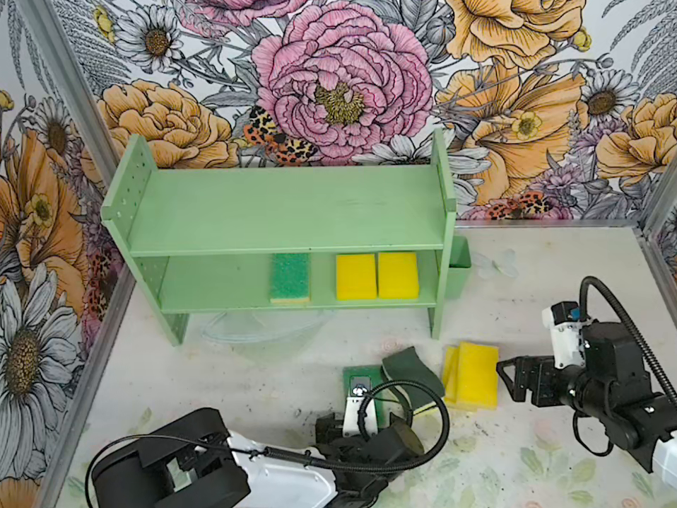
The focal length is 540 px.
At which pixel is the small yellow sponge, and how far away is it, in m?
(355, 274), 0.951 m
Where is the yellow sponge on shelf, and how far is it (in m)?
(398, 271), 0.956 m
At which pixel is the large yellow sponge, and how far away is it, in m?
(471, 384), 0.916 m
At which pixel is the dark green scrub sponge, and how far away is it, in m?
(406, 361), 0.962 m
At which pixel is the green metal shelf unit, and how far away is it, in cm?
(189, 257), 101.3 cm
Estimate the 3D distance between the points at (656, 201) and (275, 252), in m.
0.86
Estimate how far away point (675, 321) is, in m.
1.10
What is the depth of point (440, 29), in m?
0.95
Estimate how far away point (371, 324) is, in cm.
107.1
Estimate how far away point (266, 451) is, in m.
0.54
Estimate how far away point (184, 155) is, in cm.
114.5
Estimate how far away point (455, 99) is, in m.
1.05
